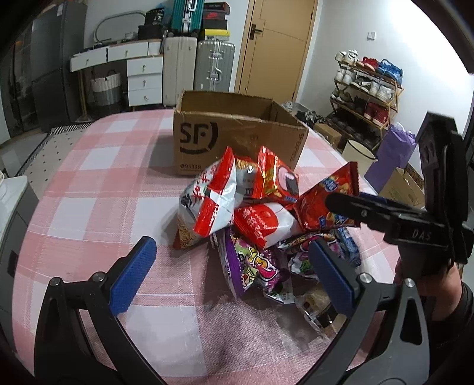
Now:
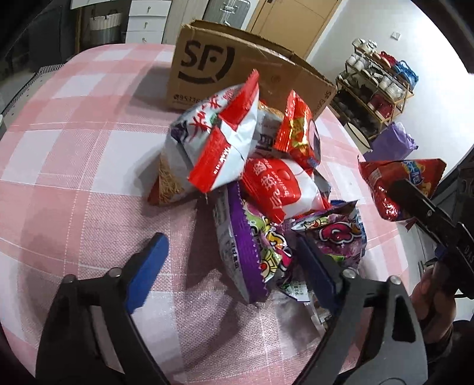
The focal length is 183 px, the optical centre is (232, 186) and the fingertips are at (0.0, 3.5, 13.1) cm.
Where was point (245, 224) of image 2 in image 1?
[234, 253]
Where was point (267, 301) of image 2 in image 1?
[267, 309]
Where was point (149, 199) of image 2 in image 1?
[174, 245]
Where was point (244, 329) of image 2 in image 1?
[250, 331]
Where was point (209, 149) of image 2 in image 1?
[203, 211]
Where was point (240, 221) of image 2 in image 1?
[231, 252]
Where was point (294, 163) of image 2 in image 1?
[275, 203]
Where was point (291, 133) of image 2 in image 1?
[264, 182]
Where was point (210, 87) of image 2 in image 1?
[205, 155]
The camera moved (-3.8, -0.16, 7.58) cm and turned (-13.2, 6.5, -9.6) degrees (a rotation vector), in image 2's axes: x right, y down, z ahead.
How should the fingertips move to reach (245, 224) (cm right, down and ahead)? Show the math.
In image 1: (234, 253)
Lens distortion: small
Without the rotation = (234, 253) rotated by (13.2, -6.5, 9.6) degrees = (206, 206)
Shift in x = 206 - 245 = -39 px
Pixels from centre = 206 - 232 = -26 px
Depth = (focal length · move right - pixels from centre · move ahead) / shift = (183 · (-3.8) - (-26) · 7.58) / (-39) = (-695.4 - (-197.08)) / (-39) = -498.32 / (-39) = 12.8 cm
Right of the camera = (x - centre x) · depth / focal length = (245 - 232) · 12.8 / 183 = 0.9 cm
Down from the camera = (y - centre y) · depth / focal length = (224 - 186) · 12.8 / 183 = 2.7 cm
Offset = (right, down, depth) - fingertips = (0.9, 2.7, 12.8) - (0.0, 3.5, 13.1) = (0.9, -0.8, -0.3) cm
Is that point where the fingertips would close? yes
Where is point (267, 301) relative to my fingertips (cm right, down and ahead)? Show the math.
In image 1: (267, 309)
Lens distortion: too large to triangulate
Depth by eye ≈ 15.9 cm
Right of the camera ≈ 3.6 cm
Down from the camera ≈ 11.7 cm
Offset = (right, down, depth) - fingertips = (3.6, 11.7, 15.9) - (0.0, 3.5, 13.1) = (3.6, 8.2, 2.8) cm
Is that point where the fingertips would close? no
